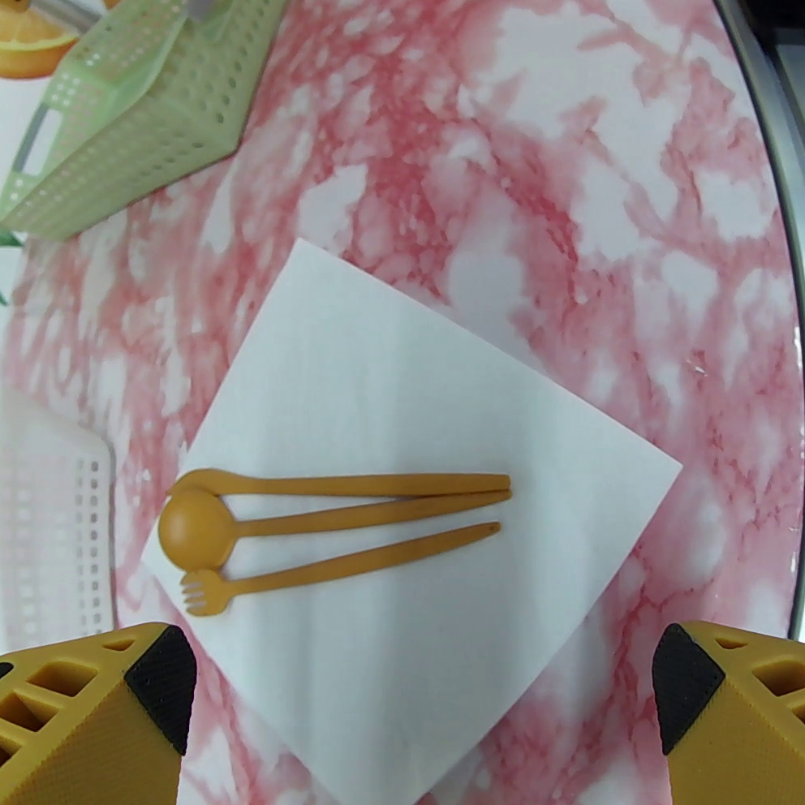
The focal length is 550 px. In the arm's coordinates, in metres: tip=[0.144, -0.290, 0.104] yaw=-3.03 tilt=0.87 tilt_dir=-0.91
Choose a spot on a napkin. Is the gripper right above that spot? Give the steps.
Napkin: at (401, 380)
Going straight down, the gripper lands at: (543, 585)
Offset right in the picture ≈ -0.054 m
Offset up in the picture ≈ 0.077 m
Picture right, in the arm's axes = (cos(yaw), sin(yaw)) = (cos(-3.03), sin(-3.03)) = (-0.994, -0.111)
Picture up, in the arm's axes = (-sin(yaw), cos(yaw)) = (0.111, -0.994)
Move = offset right · picture right + offset up · picture up = -0.054 · (-0.994, -0.111) + 0.077 · (0.111, -0.994) = (0.062, -0.071) m
Target = tip + move = (0.144, -0.290) + (0.062, -0.071) = (0.206, -0.361) m
Length of the move = √(0.062² + (-0.071)²) = 0.094 m
Lined up (within 0.02 m)? 0.094 ≥ 0.02, so no
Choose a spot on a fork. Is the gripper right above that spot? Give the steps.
Fork: at (335, 571)
Going straight down, the gripper lands at: (543, 585)
Offset right in the picture ≈ -0.084 m
Offset up in the picture ≈ 0.002 m
Picture right, in the arm's axes = (cos(yaw), sin(yaw)) = (cos(-3.03), sin(-3.03)) = (-0.994, -0.111)
Picture up, in the arm's axes = (-sin(yaw), cos(yaw)) = (0.111, -0.994)
Move = offset right · picture right + offset up · picture up = -0.084 · (-0.994, -0.111) + 0.002 · (0.111, -0.994) = (0.084, 0.007) m
Target = tip + move = (0.144, -0.290) + (0.084, 0.007) = (0.228, -0.283) m
Length of the move = √(0.084² + 0.007²) = 0.084 m
Lined up (within 0.02 m)? 0.084 ≥ 0.02, so no
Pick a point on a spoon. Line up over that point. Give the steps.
Spoon: at (193, 529)
Going straight down, the gripper lands at: (543, 585)
Offset right in the picture ≈ -0.157 m
Offset up in the picture ≈ 0.017 m
Picture right, in the arm's axes = (cos(yaw), sin(yaw)) = (cos(-3.03), sin(-3.03)) = (-0.994, -0.111)
Picture up, in the arm's axes = (-sin(yaw), cos(yaw)) = (0.111, -0.994)
Move = offset right · picture right + offset up · picture up = -0.157 · (-0.994, -0.111) + 0.017 · (0.111, -0.994) = (0.158, 0.001) m
Target = tip + move = (0.144, -0.290) + (0.158, 0.001) = (0.302, -0.289) m
Length of the move = √(0.158² + 0.001²) = 0.158 m
Lined up before the move (within 0.02 m)? 0.158 ≥ 0.02, so no
